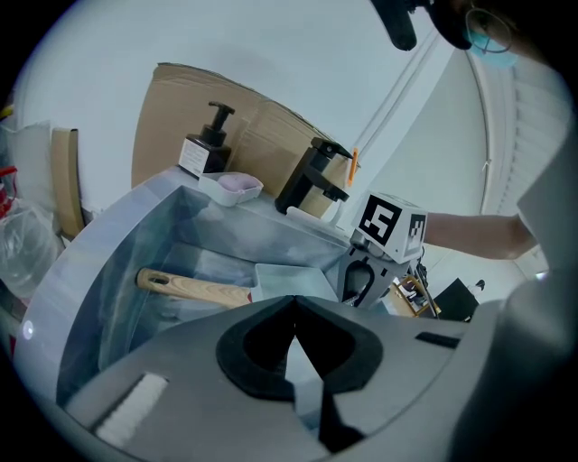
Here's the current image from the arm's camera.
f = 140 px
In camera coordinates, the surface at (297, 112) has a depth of 27.7cm.
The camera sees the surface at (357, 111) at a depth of 29.0cm.
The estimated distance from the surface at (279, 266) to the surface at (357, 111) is 47.5cm.
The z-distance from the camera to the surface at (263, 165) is 32.3cm.
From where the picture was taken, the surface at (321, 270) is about 39.4cm away.
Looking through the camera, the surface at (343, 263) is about 23.9cm away.
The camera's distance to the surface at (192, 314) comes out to 16.7cm.
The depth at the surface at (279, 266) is 31.6cm.
